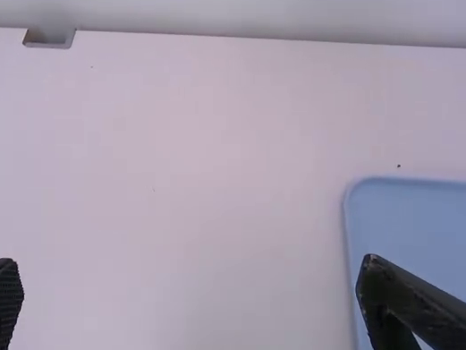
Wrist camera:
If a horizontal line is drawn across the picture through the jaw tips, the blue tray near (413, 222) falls above it.
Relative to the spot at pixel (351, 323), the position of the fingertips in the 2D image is higher.
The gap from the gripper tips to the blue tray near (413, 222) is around 317 mm.
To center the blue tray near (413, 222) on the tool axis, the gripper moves 213 mm right and 132 mm down.
